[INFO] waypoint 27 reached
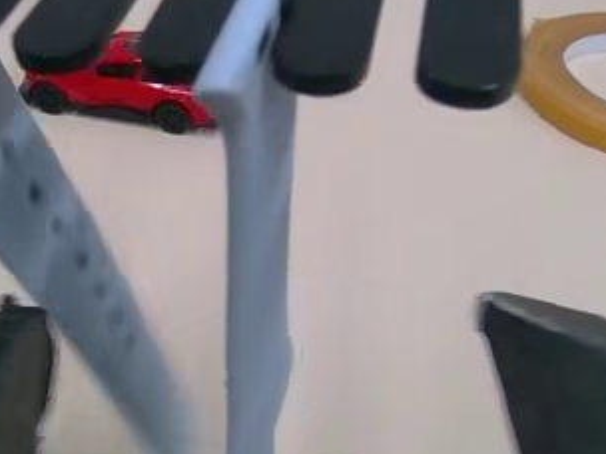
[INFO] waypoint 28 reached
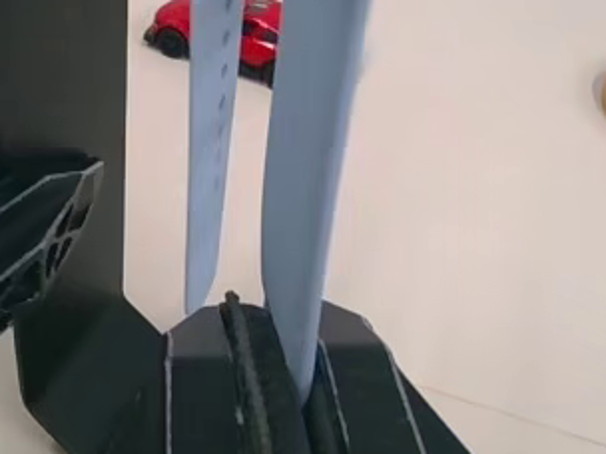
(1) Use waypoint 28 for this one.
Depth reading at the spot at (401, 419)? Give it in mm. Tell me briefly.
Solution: Estimated at 69 mm.
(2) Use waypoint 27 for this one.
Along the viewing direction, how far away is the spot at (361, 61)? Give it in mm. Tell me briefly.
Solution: I'd estimate 68 mm.
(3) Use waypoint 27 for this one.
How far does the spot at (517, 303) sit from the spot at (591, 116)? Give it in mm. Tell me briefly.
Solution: 271 mm or so.
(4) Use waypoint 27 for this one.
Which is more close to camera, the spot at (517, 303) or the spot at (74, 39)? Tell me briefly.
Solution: The closer one is the spot at (74, 39).
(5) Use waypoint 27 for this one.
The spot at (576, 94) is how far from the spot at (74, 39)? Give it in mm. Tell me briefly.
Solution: approx 332 mm
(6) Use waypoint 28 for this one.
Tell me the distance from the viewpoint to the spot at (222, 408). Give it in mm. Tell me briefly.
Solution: The spot at (222, 408) sits about 67 mm away.
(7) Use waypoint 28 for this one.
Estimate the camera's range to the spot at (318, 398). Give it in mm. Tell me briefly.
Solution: Roughly 71 mm.
